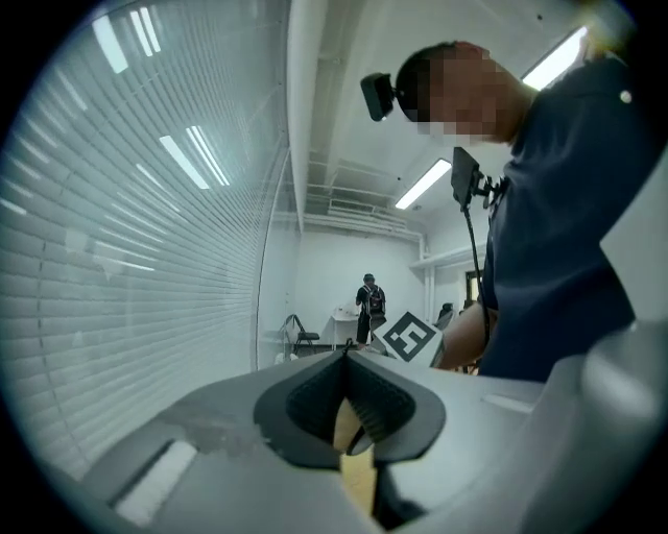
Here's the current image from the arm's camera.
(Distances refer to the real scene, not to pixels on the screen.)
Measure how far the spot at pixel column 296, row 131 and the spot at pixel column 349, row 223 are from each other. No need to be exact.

Just about 229 cm.

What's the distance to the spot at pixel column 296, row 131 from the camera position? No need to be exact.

122 cm or so.

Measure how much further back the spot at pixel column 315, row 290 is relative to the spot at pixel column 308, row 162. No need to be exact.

The spot at pixel column 315, row 290 is farther by 90 cm.

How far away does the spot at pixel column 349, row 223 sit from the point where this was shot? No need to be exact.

About 338 cm from the camera.

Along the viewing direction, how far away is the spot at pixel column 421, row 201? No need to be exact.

It's 314 cm away.

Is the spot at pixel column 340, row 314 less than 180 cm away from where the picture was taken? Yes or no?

No

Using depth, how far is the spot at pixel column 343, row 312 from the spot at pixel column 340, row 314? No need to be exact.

I get 9 cm.

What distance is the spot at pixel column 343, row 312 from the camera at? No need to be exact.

It's roughly 343 cm from the lens.

